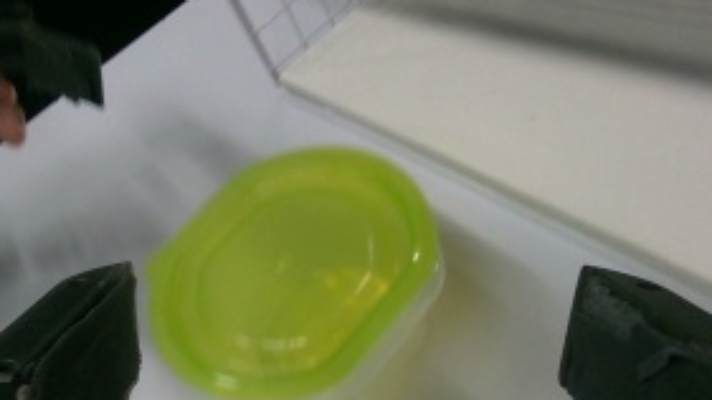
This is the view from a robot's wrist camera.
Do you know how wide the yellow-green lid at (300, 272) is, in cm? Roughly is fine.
about 10 centimetres
